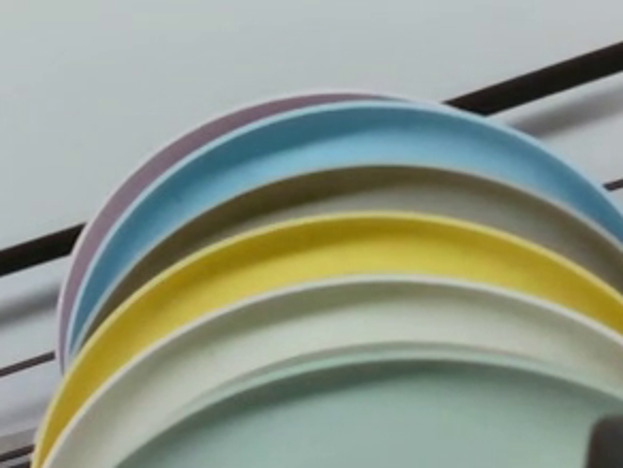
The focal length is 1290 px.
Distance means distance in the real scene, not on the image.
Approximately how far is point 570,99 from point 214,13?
0.522 feet

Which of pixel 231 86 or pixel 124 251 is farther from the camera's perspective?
pixel 231 86

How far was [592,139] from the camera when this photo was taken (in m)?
0.586

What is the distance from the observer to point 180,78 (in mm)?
554

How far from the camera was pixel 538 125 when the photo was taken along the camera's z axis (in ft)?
1.899

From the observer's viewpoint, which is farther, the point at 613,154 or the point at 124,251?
the point at 613,154

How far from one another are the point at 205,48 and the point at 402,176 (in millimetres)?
255

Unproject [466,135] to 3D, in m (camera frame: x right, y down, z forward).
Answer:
(0.038, -0.025, 0.329)

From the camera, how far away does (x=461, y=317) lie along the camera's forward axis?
0.269 m

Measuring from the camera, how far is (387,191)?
1.015ft

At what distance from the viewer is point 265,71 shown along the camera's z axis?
55.5cm

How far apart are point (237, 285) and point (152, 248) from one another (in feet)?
0.108

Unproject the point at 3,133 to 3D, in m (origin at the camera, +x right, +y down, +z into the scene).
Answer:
(-0.136, -0.044, 0.563)

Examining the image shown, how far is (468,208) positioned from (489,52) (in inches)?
10.13

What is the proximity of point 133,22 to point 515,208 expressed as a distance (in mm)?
265

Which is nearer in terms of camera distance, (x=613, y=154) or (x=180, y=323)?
(x=180, y=323)

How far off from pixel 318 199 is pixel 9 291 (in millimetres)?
346

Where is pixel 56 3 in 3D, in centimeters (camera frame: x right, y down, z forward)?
(-10.6, -9.6, 53.0)

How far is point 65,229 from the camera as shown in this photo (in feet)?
1.922

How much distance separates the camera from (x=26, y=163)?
0.572 metres

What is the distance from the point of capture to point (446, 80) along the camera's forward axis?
1.853 feet
